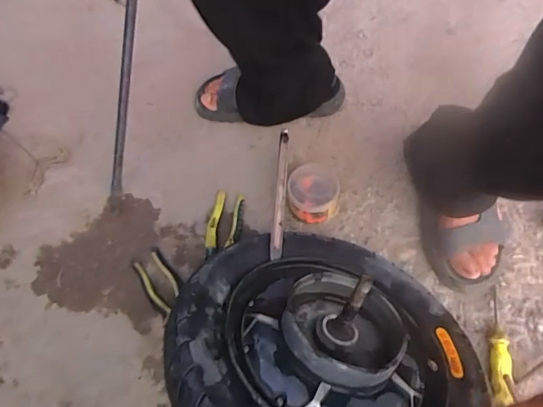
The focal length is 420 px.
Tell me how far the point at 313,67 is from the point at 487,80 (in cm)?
43.7

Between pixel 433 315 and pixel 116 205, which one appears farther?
pixel 116 205

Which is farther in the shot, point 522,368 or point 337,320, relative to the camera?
point 522,368

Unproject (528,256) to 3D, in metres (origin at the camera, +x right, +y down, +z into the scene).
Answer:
(0.422, 0.087, 0.705)

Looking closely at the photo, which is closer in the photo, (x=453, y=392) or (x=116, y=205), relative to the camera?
(x=453, y=392)

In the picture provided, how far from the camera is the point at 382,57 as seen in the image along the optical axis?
0.92m

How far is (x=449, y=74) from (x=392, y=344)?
634mm

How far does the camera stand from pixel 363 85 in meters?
0.87

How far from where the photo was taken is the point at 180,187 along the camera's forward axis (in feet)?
2.59

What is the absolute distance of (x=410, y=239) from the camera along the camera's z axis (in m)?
0.71

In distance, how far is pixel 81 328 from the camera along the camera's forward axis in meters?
0.66

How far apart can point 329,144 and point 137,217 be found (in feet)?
1.25

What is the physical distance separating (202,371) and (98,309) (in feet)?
1.09

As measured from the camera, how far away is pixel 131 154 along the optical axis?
78.0cm

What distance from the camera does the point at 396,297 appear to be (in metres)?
0.59

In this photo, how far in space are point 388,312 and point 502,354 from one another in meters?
0.22

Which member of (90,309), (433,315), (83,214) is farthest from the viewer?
(83,214)

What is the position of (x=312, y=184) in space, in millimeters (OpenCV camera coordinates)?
(67, -31, 701)

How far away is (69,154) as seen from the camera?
809mm

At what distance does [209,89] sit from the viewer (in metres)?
0.83

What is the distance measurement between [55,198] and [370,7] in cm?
79.7

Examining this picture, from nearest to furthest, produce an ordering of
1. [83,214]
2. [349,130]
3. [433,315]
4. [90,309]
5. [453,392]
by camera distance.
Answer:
[453,392] → [433,315] → [90,309] → [83,214] → [349,130]

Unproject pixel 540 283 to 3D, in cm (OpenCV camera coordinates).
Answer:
(42.8, 12.9, 68.4)
